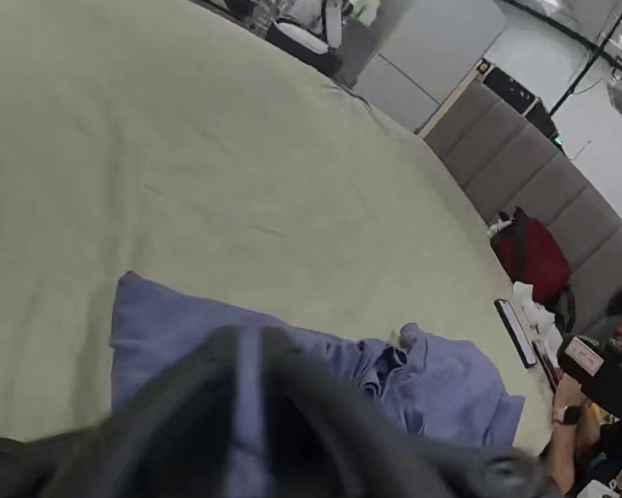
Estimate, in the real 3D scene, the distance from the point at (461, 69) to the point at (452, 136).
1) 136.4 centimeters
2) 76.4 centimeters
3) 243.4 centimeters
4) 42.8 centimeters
3
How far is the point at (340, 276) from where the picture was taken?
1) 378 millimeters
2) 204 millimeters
1
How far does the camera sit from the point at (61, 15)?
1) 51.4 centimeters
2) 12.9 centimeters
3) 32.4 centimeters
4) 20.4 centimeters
3
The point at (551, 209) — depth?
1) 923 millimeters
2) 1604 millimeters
1
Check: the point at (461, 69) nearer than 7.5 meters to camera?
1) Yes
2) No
1
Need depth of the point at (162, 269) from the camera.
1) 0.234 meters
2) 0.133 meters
1
